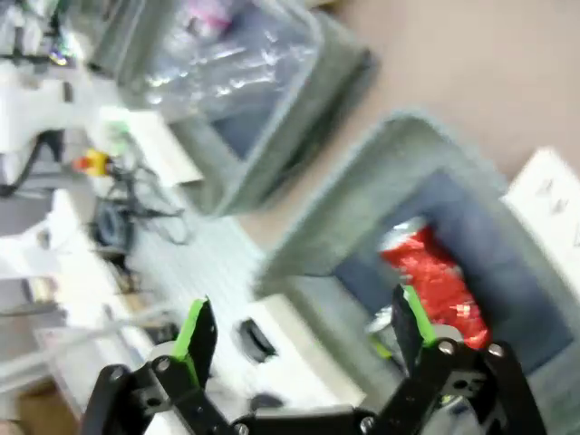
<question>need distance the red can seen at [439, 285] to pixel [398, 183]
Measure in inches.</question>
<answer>3.7</answer>
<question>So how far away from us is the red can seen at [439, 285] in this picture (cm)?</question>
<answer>24.9</answer>
